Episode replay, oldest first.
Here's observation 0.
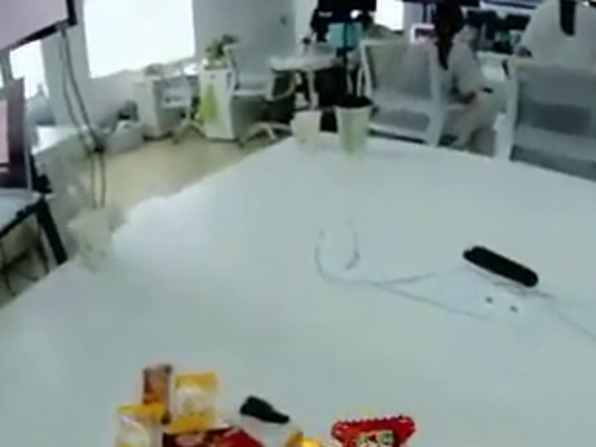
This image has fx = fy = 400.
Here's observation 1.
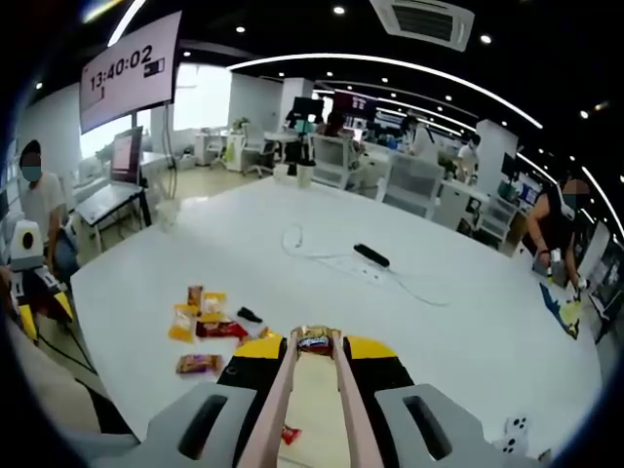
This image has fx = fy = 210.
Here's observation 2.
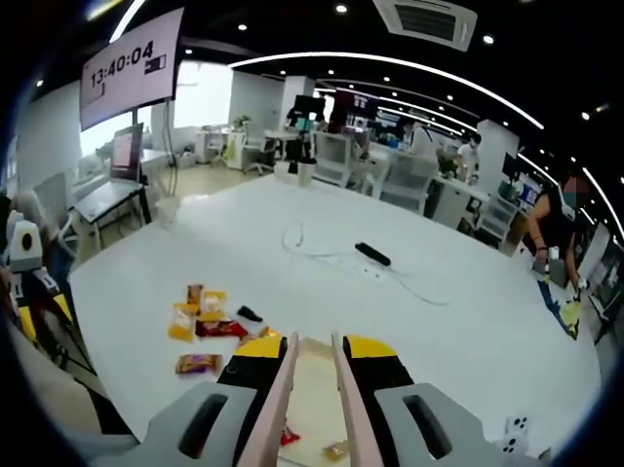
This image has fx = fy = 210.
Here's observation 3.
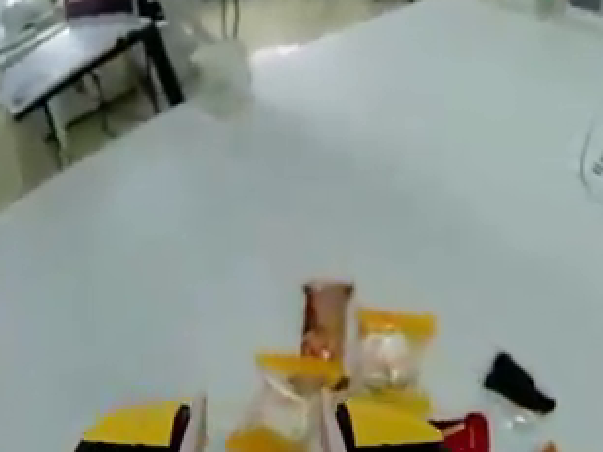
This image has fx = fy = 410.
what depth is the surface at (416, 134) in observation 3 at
approx. 0.42 m
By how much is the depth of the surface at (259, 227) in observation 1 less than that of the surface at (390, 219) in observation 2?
0.19 m
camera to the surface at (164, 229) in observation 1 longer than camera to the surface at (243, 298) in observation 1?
yes
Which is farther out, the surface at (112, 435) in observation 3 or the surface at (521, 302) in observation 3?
the surface at (521, 302) in observation 3
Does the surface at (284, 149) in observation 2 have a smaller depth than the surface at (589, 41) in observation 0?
no
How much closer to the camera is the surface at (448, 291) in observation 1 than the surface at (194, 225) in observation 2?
0.09 m
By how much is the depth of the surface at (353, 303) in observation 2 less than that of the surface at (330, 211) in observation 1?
0.40 m
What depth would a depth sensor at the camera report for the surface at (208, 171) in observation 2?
approx. 3.45 m
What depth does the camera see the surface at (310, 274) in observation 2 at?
approx. 0.49 m
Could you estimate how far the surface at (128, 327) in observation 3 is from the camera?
approx. 0.30 m
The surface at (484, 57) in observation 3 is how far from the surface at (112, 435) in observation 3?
approx. 0.62 m
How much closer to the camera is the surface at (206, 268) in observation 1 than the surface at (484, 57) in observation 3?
0.08 m
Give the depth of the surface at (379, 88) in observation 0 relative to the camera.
approx. 2.10 m
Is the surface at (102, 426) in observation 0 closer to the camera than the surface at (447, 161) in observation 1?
yes
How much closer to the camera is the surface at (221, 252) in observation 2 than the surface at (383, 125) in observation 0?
1.65 m
